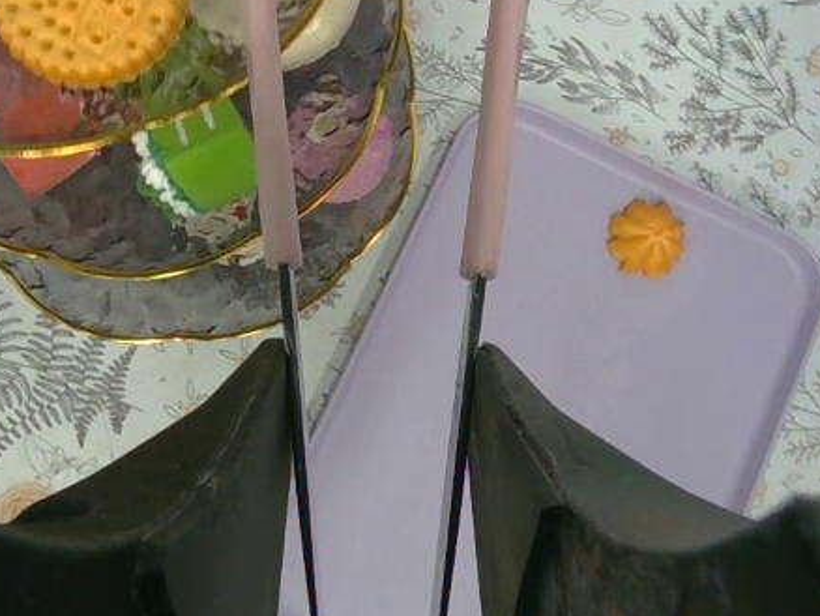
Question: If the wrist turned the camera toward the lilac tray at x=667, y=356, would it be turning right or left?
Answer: Right

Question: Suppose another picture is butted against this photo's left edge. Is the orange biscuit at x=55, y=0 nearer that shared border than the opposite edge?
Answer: Yes

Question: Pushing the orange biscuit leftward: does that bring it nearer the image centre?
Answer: No

